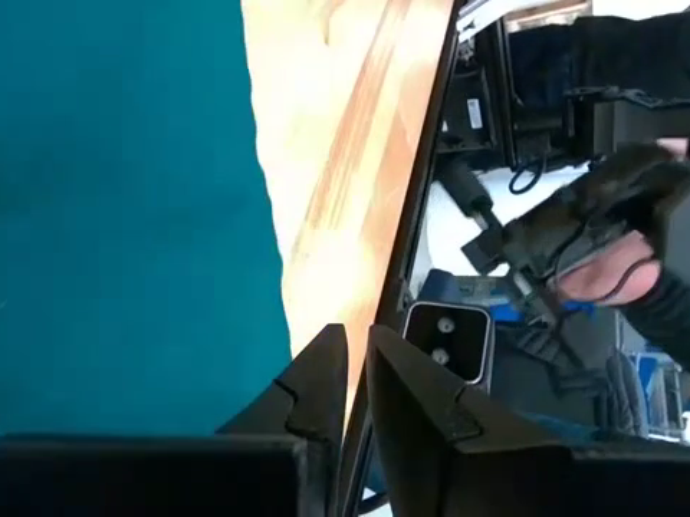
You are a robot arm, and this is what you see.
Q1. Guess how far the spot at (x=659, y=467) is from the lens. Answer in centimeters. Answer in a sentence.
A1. The spot at (x=659, y=467) sits 3.6 cm from the camera.

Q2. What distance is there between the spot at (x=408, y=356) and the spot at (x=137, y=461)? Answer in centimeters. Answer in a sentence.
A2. The vector from the spot at (x=408, y=356) to the spot at (x=137, y=461) has a length of 6.0 cm.

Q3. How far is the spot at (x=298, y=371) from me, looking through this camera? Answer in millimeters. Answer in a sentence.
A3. Measured from the camera, the spot at (x=298, y=371) is 78 mm away.

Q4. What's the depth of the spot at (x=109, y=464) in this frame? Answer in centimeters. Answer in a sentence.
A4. From the viewpoint of this photo, the spot at (x=109, y=464) is 3.4 cm away.

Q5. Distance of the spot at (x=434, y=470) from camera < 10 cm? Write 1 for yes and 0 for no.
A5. 1

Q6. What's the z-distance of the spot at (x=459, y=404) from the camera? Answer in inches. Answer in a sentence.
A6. The depth of the spot at (x=459, y=404) is 2.7 in.

